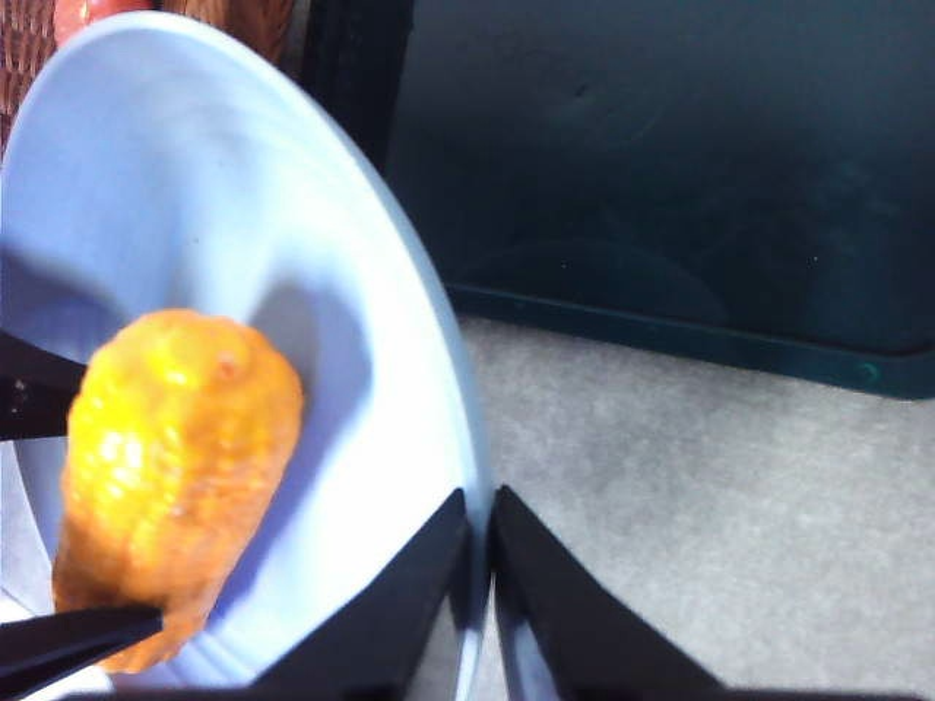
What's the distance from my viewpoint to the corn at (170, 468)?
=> 14.2 centimeters
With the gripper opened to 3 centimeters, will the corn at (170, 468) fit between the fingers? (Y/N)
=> N
